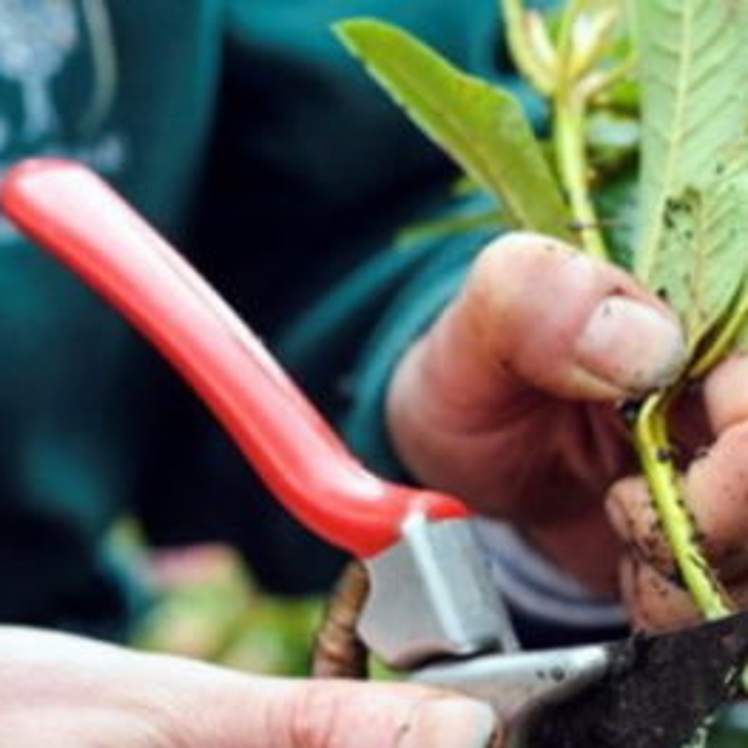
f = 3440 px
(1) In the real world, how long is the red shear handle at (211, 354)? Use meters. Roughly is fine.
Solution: roughly 0.11 m
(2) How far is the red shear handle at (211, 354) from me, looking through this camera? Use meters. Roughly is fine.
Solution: roughly 0.72 m
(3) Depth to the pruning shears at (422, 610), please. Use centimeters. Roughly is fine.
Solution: roughly 67 cm
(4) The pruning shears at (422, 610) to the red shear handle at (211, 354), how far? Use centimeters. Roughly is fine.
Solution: roughly 8 cm
